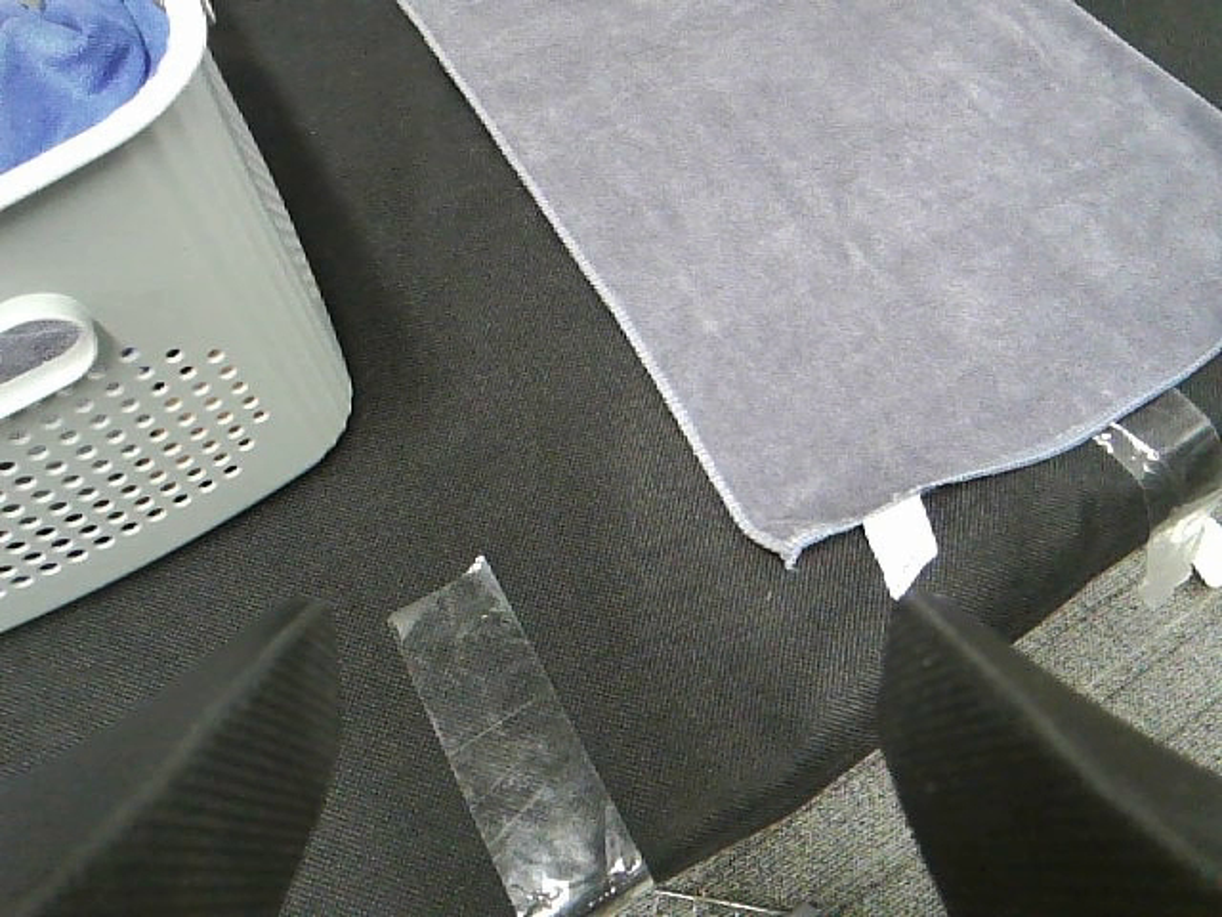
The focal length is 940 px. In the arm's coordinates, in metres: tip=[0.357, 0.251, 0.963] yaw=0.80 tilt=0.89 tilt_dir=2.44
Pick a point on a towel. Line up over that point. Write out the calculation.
Towel: at (862, 249)
Spot straight below the gripper: (645, 850)
Gap right in the image ≈ 0.105 m
Gap up in the image ≈ 0.254 m
Image right, in the arm's axes = (cos(yaw), sin(yaw)) = (cos(0.80), sin(0.80)) = (0.697, 0.717)
Image up, in the arm's axes = (-sin(yaw), cos(yaw)) = (-0.717, 0.697)
Move = gap right × image right + gap up × image up = 0.105 × (0.697, 0.717) + 0.254 × (-0.717, 0.697) = (-0.109, 0.252) m
Goal = tip + move = (0.357, 0.251) + (-0.109, 0.252) = (0.248, 0.503) m
Length of the move = √((-0.109)² + 0.252²) = 0.275 m
Lined up already (within 0.02 m)? 0.275 ≥ 0.02, so no
